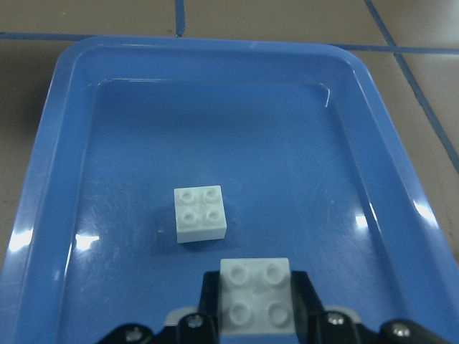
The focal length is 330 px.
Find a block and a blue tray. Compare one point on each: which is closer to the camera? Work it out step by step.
Block: at (199, 211), depth: about 22.0 cm
Blue tray: at (280, 123), depth: about 29.7 cm
Depths: 22.0 < 29.7
Answer: block
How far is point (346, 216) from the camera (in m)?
0.25
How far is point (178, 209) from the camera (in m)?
0.22
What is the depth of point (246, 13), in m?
0.39
